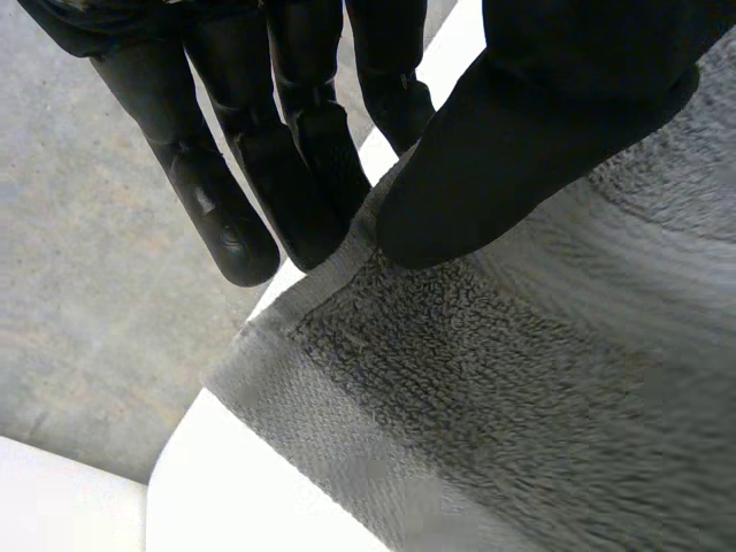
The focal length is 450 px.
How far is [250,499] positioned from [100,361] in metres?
0.306

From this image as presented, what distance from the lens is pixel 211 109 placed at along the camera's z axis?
0.535 meters

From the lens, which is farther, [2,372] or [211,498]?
[2,372]

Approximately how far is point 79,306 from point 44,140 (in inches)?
7.14

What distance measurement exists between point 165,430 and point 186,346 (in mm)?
111

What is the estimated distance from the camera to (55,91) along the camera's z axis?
47.0cm

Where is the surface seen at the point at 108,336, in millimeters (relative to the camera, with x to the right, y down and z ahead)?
(-305, 66, 524)

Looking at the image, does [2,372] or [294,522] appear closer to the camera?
[294,522]

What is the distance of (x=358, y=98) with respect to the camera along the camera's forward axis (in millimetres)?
614

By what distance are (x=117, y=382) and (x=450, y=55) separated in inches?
22.00

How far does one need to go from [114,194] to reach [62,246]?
0.258ft

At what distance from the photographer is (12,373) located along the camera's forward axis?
490 mm

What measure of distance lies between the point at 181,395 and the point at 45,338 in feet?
0.534

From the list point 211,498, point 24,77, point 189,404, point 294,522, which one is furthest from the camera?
point 189,404

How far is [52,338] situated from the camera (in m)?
0.501

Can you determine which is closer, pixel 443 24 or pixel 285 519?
pixel 285 519

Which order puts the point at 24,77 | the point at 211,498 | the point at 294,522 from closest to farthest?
the point at 294,522, the point at 211,498, the point at 24,77

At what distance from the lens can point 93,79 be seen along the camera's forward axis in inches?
19.02

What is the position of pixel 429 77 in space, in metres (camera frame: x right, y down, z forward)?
(0.075, -0.251, 0.559)

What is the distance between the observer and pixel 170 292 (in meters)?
0.547

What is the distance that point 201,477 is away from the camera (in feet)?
1.375

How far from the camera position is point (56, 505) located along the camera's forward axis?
429 mm

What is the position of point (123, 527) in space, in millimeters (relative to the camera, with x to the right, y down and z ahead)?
(-247, 249, 450)
